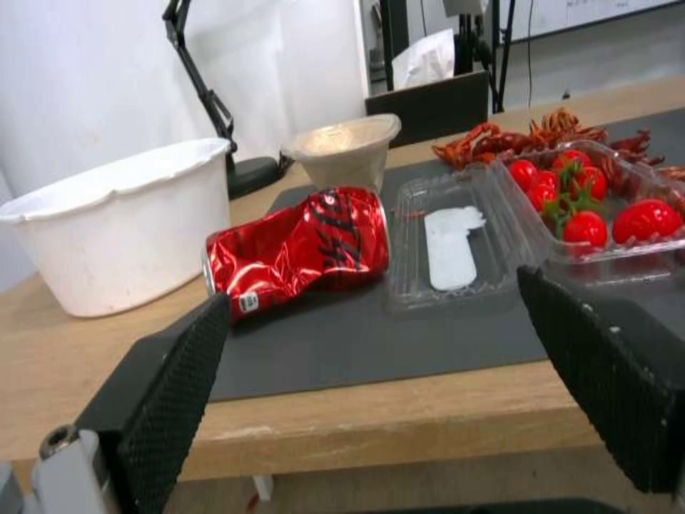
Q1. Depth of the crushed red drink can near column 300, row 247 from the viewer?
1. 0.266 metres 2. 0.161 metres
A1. 1. 0.266 metres

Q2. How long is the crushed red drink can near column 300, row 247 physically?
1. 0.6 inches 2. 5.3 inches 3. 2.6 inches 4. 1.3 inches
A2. 2. 5.3 inches

